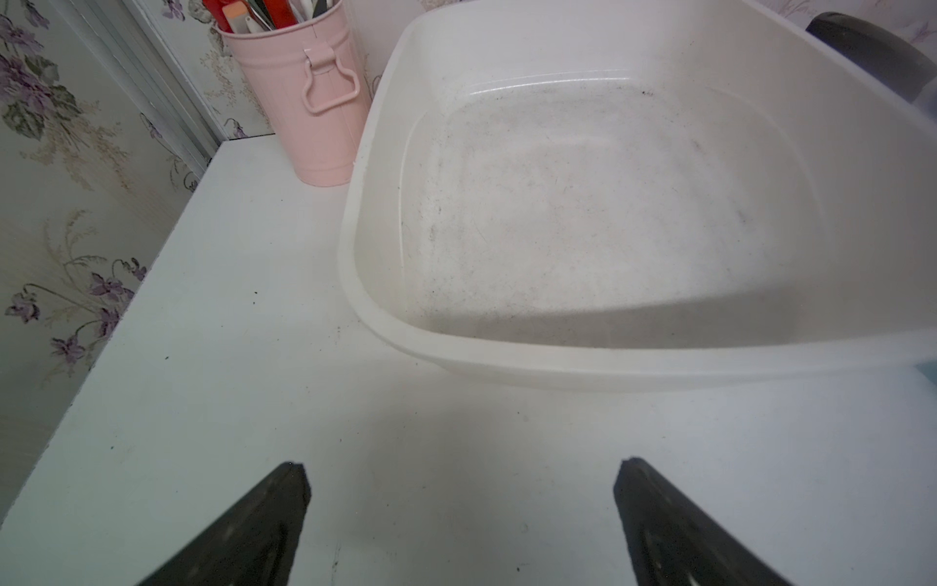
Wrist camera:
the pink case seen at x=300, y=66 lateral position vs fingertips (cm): left: 11.7
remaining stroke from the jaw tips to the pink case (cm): 21.6
